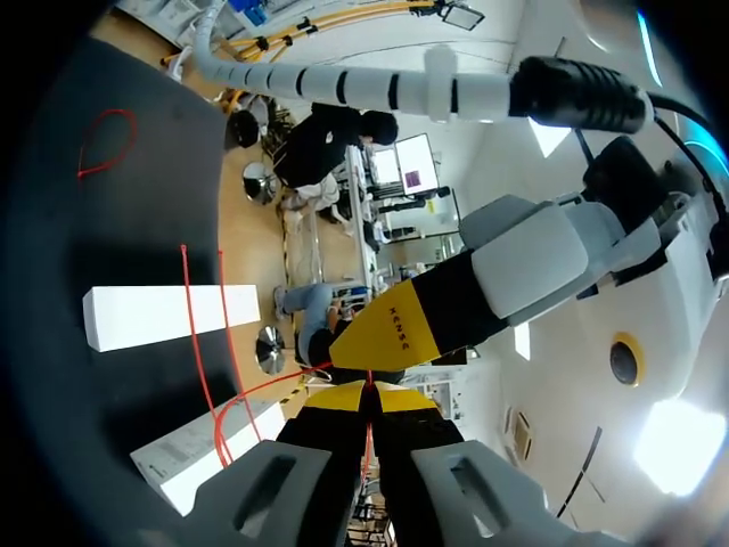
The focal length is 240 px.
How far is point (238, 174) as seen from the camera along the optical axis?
4.937 feet

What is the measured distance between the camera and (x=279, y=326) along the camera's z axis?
6.010 ft

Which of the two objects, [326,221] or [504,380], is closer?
[326,221]

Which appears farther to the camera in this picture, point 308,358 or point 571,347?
point 571,347

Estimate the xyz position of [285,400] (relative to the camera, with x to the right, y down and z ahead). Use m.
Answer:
(-0.688, 0.981, 1.671)

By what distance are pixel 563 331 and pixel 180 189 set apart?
9.681 feet

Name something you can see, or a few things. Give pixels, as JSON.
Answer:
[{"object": "strap", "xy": [368, 443]}]

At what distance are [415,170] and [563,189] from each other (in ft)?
4.906

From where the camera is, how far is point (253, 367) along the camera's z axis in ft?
4.651

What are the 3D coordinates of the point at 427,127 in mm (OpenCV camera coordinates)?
(837, -2229, 2957)

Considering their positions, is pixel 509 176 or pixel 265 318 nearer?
pixel 265 318

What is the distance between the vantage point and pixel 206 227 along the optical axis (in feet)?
1.252

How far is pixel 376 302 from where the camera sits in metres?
0.082

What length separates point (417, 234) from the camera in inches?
223.31

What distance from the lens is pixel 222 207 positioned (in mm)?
1335

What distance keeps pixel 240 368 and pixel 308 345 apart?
1.583 ft

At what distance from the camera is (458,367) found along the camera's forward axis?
14.344ft

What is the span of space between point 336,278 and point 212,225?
2.995m
